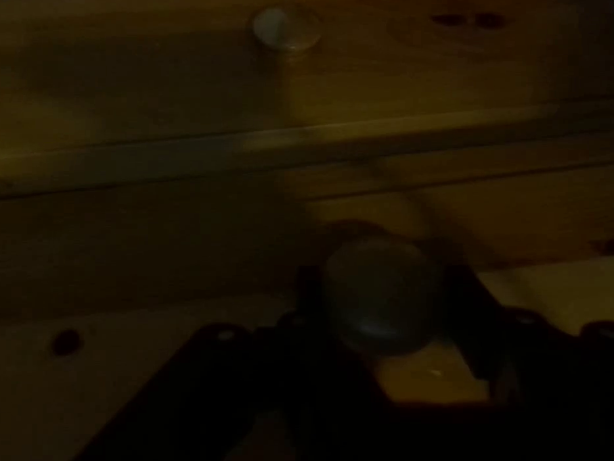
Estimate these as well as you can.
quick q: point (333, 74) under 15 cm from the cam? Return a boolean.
False

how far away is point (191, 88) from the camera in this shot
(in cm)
29.6 cm

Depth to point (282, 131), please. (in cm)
28.1 cm

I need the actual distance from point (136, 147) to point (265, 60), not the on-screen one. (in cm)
10.4 cm

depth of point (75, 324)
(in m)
0.183 m

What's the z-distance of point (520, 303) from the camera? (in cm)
19.6 cm

